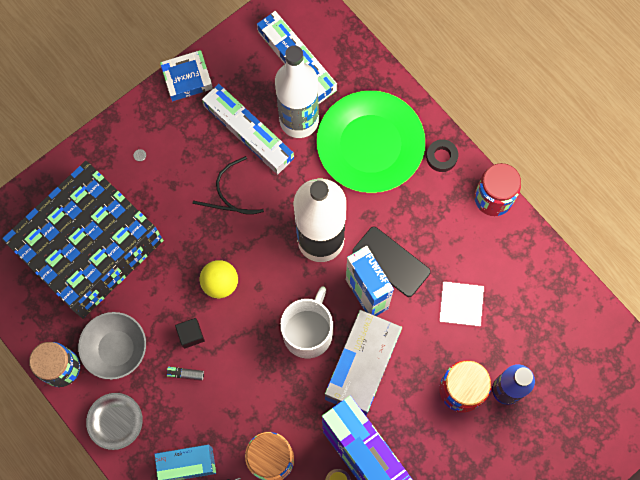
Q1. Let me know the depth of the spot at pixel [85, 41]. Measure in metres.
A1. About 2.95 m

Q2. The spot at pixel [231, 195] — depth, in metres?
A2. About 2.05 m

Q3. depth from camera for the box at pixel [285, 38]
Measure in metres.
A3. About 2.09 m

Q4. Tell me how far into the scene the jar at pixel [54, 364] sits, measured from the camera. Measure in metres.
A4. About 1.87 m

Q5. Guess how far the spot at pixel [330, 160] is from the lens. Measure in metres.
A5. About 2.05 m

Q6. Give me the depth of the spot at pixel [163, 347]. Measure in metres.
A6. About 1.97 m

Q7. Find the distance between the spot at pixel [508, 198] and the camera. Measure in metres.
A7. About 1.93 m

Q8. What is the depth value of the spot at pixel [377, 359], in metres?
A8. About 1.88 m

